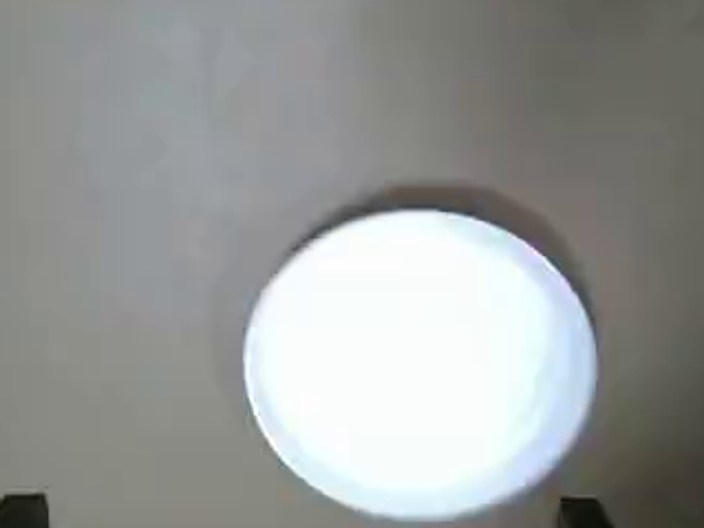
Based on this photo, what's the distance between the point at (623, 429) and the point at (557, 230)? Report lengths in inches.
5.2
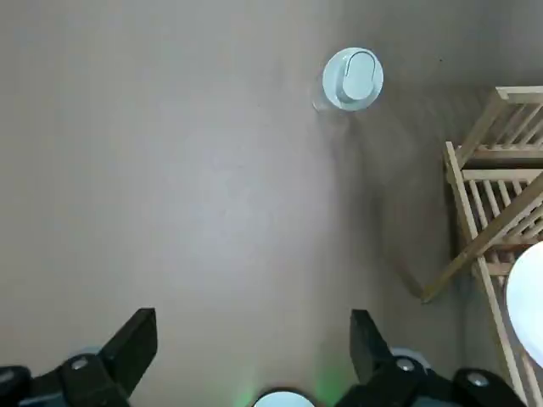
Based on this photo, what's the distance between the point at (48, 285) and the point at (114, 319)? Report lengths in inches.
5.7
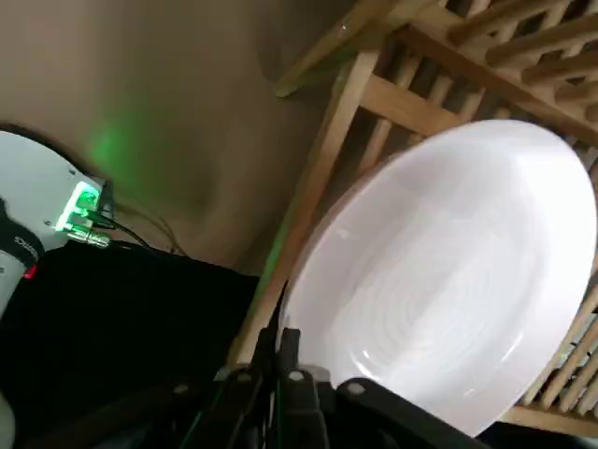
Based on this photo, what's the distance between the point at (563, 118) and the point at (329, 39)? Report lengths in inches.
5.4
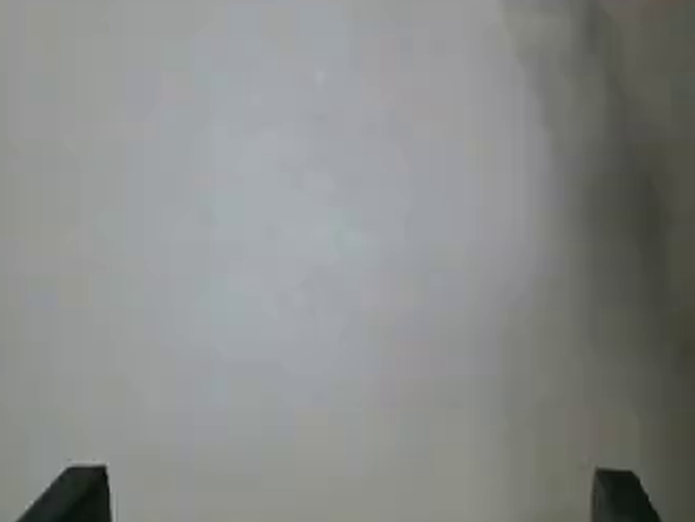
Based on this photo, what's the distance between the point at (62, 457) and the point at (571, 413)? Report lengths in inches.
16.1
